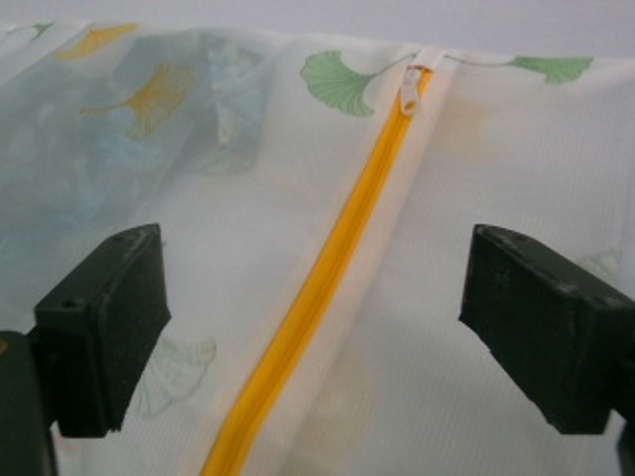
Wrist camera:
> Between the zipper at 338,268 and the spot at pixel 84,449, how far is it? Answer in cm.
10.4 centimeters
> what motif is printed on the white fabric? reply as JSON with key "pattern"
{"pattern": "ginkgo leaves"}
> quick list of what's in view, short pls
white mesh bag, yellow zipper, black gripper fingers
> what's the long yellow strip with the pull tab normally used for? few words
opening and closing the bag
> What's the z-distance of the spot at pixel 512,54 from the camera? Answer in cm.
21.0 centimeters
